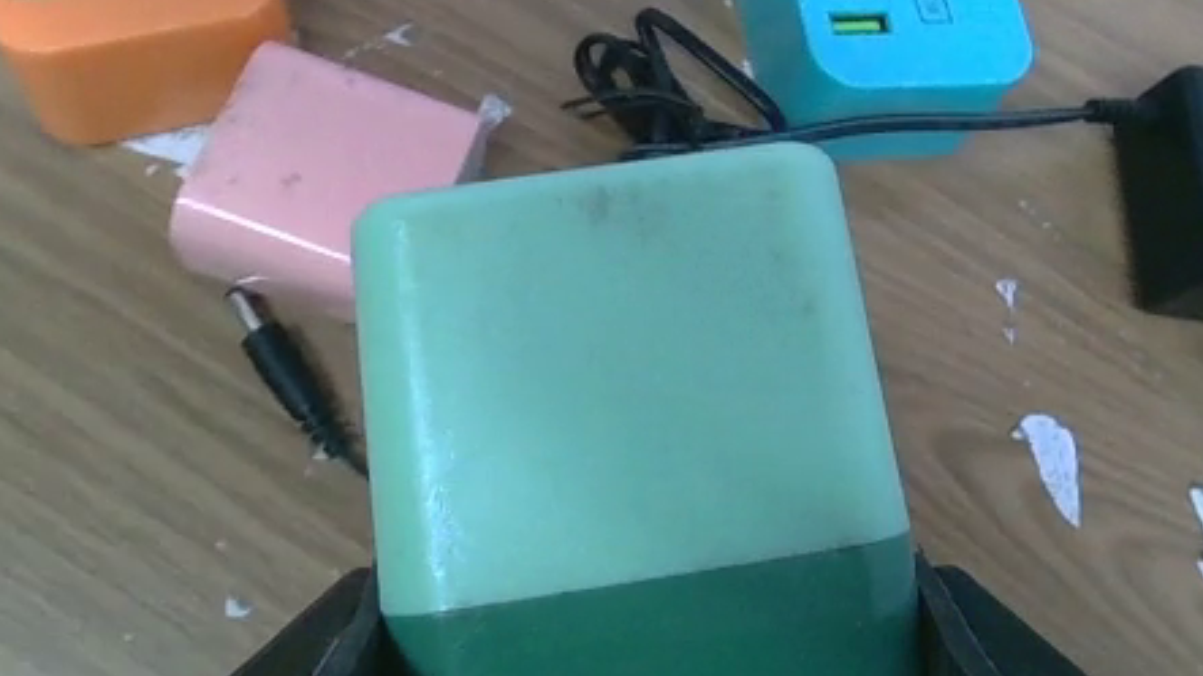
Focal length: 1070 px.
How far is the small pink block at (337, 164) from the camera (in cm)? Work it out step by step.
Actual size ≈ 4.1 cm
Edge pixels: (295, 295), (367, 73)
Apparent size = √((367 − 295)² + (295 − 73)²) = 233 px
Depth = focal length × actual size / apparent size = 1070 × 4.1 / 233 = 18.8 cm
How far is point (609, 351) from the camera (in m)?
0.080
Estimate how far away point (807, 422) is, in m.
0.080
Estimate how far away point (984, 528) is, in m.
0.207
